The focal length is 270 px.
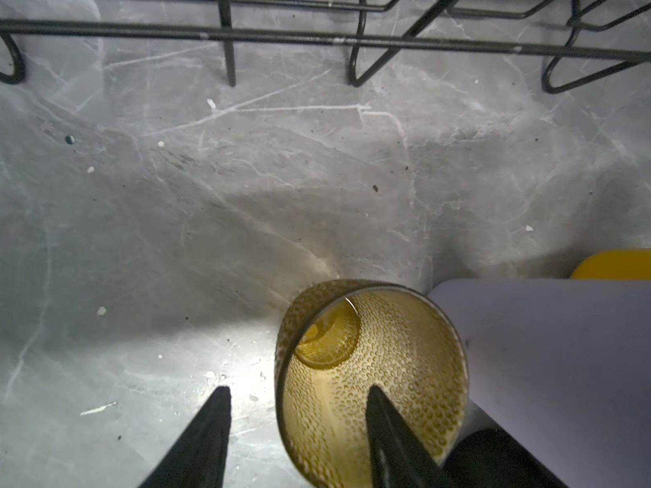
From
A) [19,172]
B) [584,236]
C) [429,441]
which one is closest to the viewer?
[429,441]

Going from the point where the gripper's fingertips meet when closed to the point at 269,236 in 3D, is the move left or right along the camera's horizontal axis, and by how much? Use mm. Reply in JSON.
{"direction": "left", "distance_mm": 25}

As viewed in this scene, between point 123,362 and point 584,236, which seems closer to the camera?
point 123,362

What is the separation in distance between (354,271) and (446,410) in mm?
87

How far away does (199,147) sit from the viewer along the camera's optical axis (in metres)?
0.154

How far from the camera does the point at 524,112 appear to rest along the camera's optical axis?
0.213m

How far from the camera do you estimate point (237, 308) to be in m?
0.160

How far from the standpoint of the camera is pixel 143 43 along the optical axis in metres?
0.145

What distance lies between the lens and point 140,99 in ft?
0.476

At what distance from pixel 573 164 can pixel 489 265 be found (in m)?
0.101

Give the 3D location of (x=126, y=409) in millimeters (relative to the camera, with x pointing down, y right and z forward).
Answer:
(89, -114, 144)

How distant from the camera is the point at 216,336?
0.157 metres

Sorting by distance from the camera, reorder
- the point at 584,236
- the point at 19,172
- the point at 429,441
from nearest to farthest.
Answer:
the point at 429,441 → the point at 19,172 → the point at 584,236

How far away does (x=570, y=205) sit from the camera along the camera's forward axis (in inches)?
8.85

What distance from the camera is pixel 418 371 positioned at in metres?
0.127

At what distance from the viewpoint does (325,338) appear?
6.82 inches

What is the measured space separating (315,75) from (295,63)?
0.046 feet

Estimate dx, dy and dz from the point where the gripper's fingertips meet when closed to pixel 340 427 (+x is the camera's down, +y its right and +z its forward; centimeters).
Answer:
(2.8, 1.6, 3.4)

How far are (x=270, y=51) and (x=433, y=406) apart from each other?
19.5 cm

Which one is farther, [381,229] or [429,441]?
[381,229]

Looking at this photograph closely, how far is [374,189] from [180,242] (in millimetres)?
124

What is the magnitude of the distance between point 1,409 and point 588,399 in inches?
10.09

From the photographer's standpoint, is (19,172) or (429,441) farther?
(19,172)

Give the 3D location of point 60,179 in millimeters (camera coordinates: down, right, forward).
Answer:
(-33, -144, 135)

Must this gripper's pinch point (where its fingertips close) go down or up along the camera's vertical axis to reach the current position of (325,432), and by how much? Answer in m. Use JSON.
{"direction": "down", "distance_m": 0.025}

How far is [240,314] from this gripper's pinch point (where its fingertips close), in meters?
0.081

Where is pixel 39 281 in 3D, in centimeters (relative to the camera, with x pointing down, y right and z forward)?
(1.9, -15.5, 13.2)
